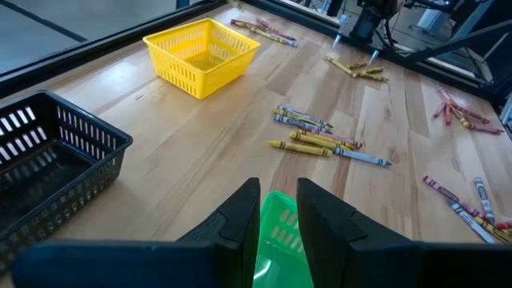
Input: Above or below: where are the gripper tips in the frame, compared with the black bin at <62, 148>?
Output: Below.
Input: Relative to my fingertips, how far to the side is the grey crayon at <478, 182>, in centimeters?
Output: Right 33.0 cm.
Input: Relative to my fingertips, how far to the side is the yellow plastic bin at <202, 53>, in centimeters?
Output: Left 11.2 cm.
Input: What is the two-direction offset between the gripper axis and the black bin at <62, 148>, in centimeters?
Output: Left 21.5 cm; down 3.9 cm.
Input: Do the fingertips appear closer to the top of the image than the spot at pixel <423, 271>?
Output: Yes.
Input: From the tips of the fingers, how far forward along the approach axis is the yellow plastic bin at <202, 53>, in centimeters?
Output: Approximately 40.0 cm.
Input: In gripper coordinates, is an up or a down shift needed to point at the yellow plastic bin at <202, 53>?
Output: Up.
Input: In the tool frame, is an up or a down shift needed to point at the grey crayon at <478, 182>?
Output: Down.
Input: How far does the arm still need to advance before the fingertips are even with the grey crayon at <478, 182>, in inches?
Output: Approximately 10.1 in.
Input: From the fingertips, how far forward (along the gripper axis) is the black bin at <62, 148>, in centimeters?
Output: Approximately 15.4 cm.
